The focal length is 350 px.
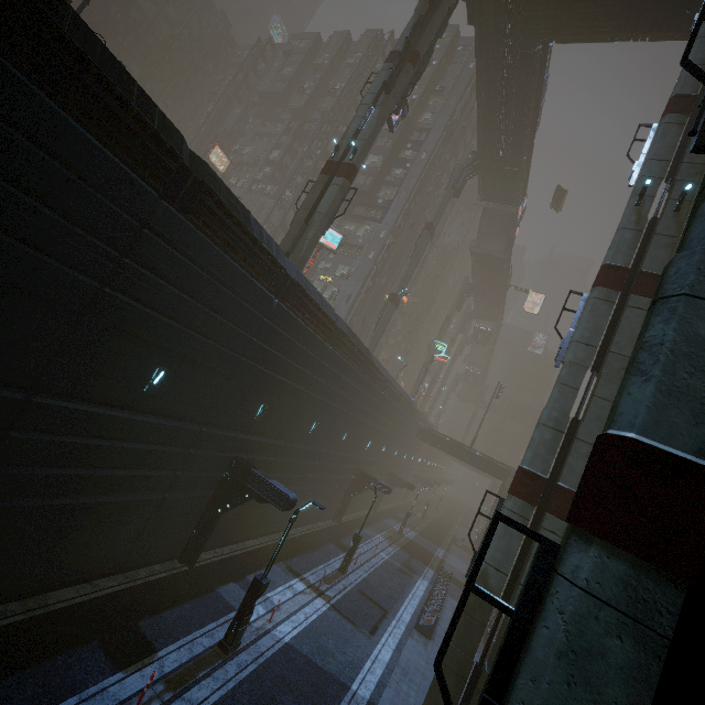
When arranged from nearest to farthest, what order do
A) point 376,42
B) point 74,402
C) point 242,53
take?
point 74,402, point 376,42, point 242,53

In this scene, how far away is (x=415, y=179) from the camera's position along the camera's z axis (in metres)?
43.7

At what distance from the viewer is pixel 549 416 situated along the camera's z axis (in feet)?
43.8

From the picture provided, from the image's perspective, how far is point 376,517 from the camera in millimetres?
39938

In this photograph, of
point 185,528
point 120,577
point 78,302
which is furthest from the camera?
point 185,528

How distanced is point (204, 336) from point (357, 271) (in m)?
31.4

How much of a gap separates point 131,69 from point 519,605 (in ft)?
263

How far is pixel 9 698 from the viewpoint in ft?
26.0

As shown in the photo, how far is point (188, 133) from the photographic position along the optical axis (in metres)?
60.6

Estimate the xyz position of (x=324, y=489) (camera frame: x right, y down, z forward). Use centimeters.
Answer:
(-217, 1061, 2727)

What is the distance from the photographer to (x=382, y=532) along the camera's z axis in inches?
1389

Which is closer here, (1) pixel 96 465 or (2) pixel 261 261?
(1) pixel 96 465

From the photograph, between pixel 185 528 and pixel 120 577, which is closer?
pixel 120 577

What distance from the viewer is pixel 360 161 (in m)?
21.2

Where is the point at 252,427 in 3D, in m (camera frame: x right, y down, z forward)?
(-4.82, 3.65, 17.03)

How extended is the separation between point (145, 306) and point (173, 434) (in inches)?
194

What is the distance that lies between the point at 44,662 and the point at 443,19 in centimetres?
3631

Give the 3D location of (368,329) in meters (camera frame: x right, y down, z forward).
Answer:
(2.15, -3.03, 47.38)

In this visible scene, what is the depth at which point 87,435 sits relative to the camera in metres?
10.2

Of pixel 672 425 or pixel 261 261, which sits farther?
pixel 261 261

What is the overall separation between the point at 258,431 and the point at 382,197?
3691 centimetres

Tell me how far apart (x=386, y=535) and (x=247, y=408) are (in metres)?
25.6

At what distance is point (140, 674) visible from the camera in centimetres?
988
